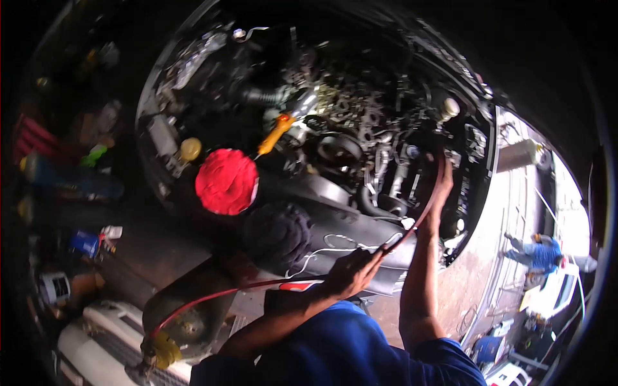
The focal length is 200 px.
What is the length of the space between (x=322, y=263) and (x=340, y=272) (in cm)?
21.1

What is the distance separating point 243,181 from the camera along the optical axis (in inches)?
21.23

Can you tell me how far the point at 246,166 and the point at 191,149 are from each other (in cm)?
20.2

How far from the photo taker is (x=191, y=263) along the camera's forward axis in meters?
1.33

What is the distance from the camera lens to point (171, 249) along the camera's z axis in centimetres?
131.9

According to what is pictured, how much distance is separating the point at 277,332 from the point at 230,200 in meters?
0.38

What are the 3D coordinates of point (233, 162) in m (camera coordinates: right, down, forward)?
(-0.193, -0.097, 0.529)

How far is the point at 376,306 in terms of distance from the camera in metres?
1.60

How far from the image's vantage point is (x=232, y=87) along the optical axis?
20.81 inches

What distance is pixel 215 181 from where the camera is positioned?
54.0 cm

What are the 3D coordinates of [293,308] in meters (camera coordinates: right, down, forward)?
(-0.021, 0.242, 0.384)

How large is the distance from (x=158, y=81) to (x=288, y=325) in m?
0.88

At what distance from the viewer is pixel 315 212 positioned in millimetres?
579

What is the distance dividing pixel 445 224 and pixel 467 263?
208.8 cm

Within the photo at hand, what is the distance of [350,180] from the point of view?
2.489ft

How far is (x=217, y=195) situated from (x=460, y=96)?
1.05 metres

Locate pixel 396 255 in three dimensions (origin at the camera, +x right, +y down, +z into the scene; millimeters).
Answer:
(322, 200, 608)

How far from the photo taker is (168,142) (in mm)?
547
